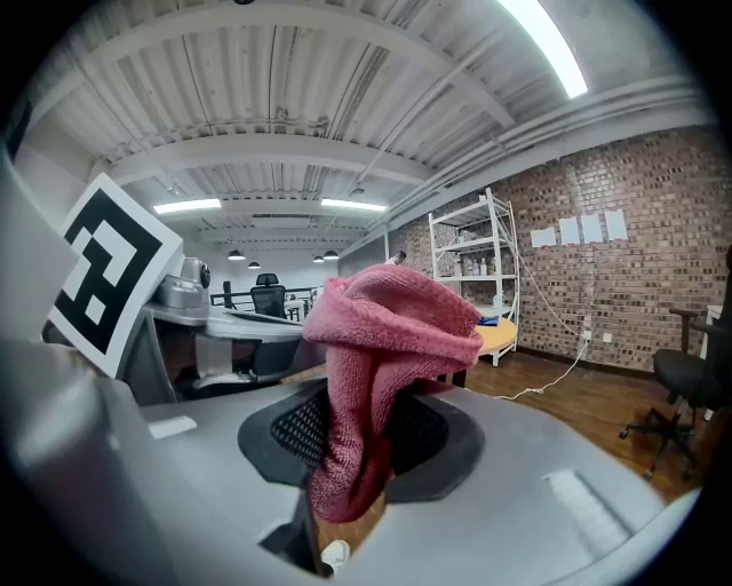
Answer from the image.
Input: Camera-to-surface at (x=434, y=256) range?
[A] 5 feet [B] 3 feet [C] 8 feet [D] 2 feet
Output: [C]
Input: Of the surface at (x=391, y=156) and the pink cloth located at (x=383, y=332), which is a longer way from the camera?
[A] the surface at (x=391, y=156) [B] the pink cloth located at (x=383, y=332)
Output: [A]
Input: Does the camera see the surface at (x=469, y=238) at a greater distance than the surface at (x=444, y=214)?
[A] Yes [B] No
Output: [B]
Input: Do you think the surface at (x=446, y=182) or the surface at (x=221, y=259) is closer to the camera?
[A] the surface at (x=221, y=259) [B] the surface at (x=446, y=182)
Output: [B]
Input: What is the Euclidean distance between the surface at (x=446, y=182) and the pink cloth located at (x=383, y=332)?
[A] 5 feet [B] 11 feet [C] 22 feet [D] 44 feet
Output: [B]
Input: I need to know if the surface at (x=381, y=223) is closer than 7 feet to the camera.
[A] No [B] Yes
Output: [A]
